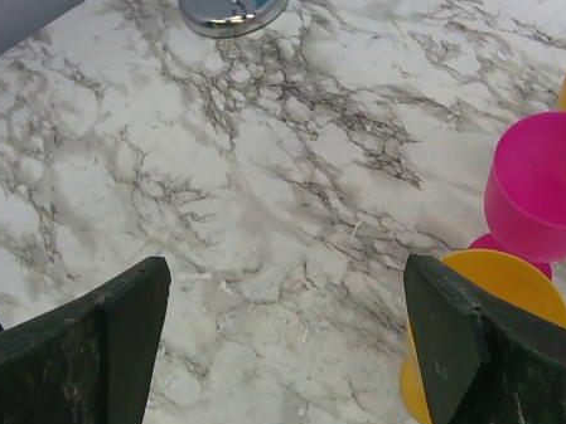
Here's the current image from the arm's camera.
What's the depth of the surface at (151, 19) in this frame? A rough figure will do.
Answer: 67 centimetres
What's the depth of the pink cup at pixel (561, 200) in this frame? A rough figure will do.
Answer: 34 centimetres
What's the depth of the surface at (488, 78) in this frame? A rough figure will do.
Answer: 53 centimetres
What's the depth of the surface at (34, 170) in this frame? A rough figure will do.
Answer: 57 centimetres
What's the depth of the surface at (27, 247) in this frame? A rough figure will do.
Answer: 52 centimetres
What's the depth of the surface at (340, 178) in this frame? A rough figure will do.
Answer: 50 centimetres
